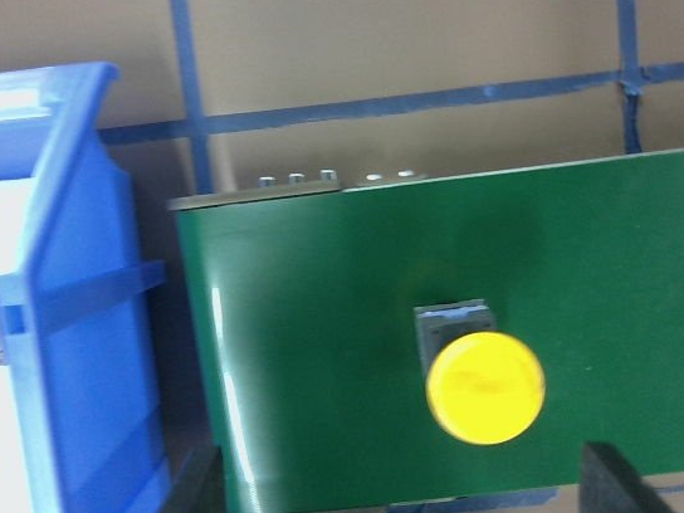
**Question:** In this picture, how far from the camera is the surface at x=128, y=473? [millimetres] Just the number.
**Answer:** 286

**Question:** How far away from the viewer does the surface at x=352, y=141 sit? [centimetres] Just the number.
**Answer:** 32.8

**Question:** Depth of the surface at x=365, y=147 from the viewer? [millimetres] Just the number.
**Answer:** 328

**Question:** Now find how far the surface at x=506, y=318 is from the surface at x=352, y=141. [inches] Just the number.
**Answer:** 5.2

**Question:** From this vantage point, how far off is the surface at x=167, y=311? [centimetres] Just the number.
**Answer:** 34.3

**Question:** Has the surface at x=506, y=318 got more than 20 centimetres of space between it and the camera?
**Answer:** Yes.

